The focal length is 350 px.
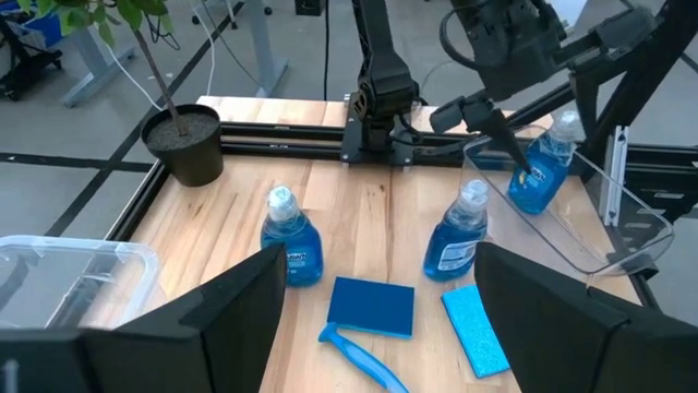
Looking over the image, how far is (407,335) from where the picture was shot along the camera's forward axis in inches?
16.63

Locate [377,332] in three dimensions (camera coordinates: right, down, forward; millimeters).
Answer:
(32, 160, 426)

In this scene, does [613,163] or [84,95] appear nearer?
[613,163]

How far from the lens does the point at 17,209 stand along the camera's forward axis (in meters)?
1.681

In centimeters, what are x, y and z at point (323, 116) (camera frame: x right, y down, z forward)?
(-5.8, -17.1, 72.4)

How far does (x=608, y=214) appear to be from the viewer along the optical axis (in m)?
0.524

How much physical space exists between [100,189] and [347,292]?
182.0cm

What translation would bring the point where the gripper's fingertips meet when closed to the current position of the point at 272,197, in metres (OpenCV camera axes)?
(-0.092, -0.022, 0.255)

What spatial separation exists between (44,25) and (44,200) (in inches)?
59.37

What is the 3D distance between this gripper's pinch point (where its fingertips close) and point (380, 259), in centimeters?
40.2

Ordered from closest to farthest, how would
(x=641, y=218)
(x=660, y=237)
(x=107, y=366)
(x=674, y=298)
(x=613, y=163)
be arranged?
(x=107, y=366) < (x=660, y=237) < (x=641, y=218) < (x=613, y=163) < (x=674, y=298)

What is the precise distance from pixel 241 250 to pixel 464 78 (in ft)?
7.855

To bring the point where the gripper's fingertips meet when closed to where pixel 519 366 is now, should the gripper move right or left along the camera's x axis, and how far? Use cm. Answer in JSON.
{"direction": "right", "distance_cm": 3.0}

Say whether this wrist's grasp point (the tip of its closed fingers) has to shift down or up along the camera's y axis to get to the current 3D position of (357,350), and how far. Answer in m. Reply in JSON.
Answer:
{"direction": "down", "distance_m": 0.152}

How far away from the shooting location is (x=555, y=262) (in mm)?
497

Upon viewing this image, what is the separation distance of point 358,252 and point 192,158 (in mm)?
293

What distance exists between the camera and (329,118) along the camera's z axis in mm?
721

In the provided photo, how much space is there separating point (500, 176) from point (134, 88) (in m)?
2.595

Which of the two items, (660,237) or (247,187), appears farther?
(247,187)

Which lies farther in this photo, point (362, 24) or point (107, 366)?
point (362, 24)

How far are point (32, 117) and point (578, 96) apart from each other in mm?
2885

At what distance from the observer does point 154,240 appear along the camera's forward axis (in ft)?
1.726

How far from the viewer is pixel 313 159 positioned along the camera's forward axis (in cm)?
64.4

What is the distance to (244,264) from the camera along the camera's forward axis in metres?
0.089

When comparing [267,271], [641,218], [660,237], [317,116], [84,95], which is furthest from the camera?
[84,95]

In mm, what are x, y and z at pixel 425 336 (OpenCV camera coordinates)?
(91, 167, 430)

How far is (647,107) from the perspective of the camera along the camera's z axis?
2208mm
